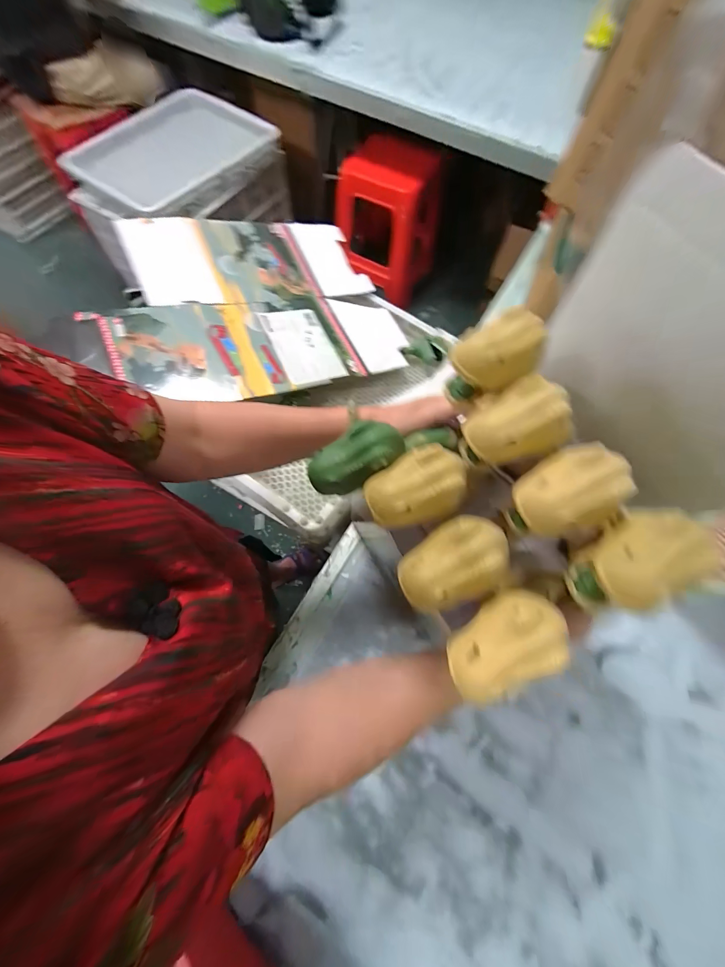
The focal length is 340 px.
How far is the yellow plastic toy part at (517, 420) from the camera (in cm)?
21.9
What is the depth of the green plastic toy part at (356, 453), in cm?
24.4
